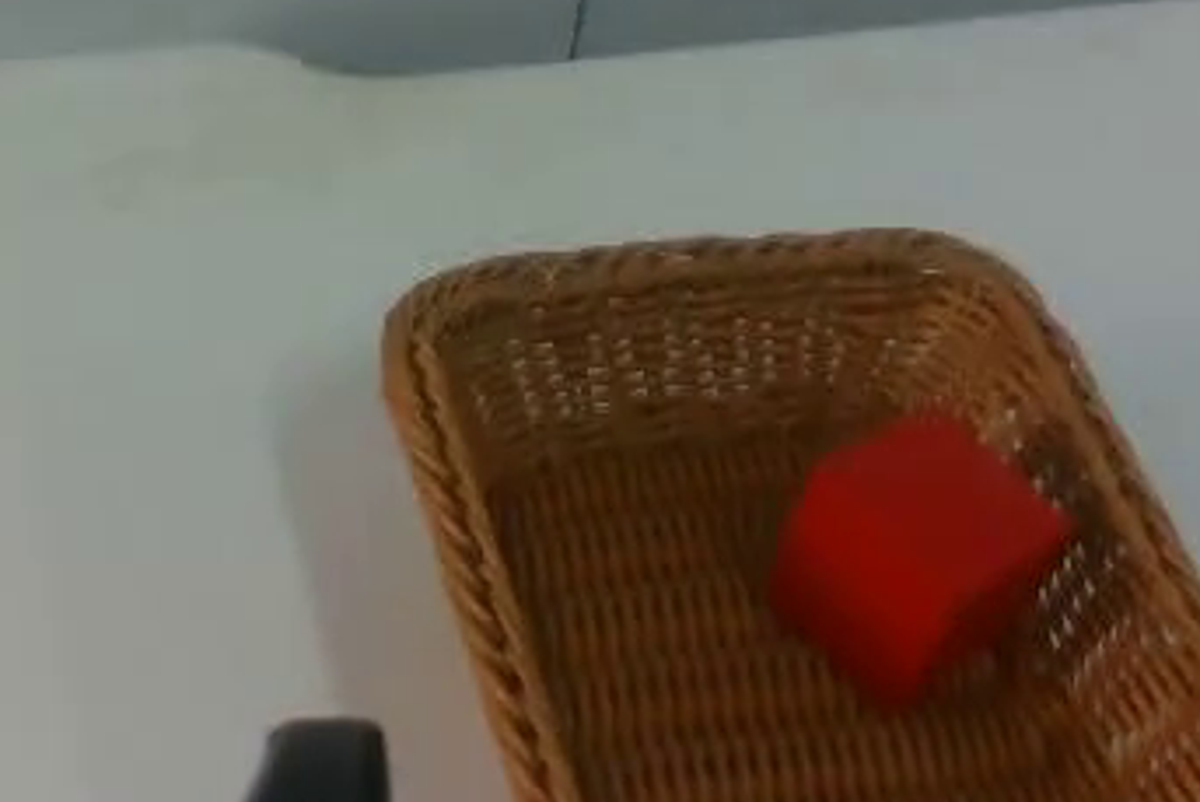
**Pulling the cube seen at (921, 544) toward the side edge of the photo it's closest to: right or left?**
right

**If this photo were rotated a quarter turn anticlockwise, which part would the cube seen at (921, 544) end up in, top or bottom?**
top

